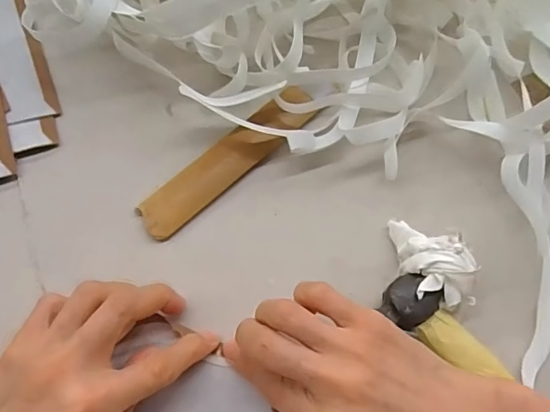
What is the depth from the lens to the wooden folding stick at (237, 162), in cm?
34.3
